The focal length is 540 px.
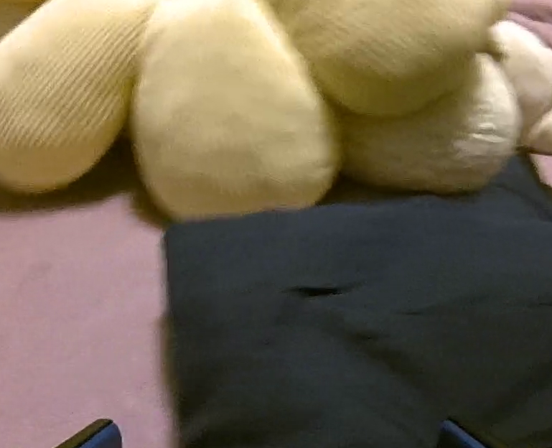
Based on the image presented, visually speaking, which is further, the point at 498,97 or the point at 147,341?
the point at 498,97

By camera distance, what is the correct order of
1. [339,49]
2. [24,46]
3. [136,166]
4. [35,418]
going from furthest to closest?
[136,166], [24,46], [339,49], [35,418]

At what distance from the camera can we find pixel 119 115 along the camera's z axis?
0.400 metres

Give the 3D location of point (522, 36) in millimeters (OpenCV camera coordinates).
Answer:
(263, -211, 511)

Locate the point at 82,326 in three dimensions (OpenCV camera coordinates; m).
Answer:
(-0.104, 0.053, 0.269)

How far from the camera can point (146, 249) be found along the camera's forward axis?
35.0 centimetres

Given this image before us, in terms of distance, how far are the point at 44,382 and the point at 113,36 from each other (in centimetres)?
27.2

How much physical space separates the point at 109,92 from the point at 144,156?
0.060 metres

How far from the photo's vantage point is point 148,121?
14.82 inches

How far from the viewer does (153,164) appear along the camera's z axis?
379 mm

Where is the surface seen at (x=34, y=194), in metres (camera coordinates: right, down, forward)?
(-0.218, -0.032, 0.451)

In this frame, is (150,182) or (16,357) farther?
(150,182)

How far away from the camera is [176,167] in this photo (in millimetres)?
364

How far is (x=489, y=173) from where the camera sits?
373 millimetres

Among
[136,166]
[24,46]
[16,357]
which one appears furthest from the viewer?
[136,166]

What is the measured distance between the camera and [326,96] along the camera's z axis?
1.191 feet

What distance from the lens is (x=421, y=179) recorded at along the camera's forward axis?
377 mm

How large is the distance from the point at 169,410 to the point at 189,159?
7.50 inches

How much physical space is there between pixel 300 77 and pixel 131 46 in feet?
0.450

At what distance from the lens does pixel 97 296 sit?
29.7cm

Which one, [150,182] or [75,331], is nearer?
[75,331]

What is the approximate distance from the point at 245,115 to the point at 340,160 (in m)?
0.078

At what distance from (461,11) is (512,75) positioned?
186 millimetres
